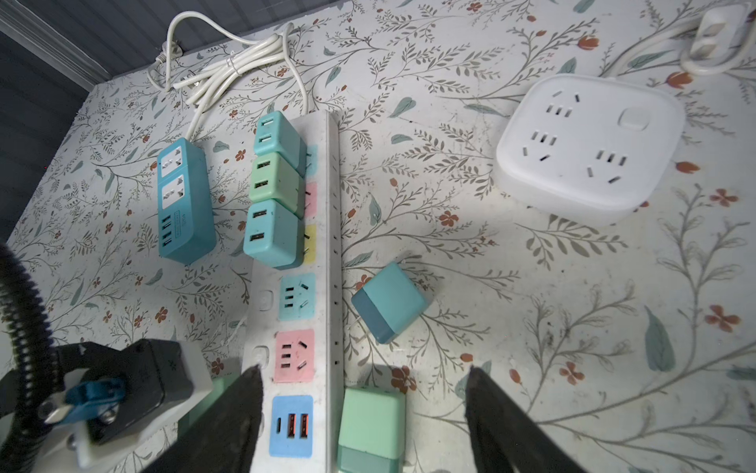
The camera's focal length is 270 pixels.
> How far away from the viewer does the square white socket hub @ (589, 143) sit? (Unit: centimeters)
It's roughly 18.5 cm from the lens.
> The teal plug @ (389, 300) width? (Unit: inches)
1.8 in, roughly.
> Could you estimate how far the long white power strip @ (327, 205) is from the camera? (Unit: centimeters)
It's 24.2 cm away.
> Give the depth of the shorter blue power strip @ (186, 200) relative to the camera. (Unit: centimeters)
Estimated at 30.7 cm.
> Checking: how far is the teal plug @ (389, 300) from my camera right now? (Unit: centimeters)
It's roughly 19.7 cm from the lens.
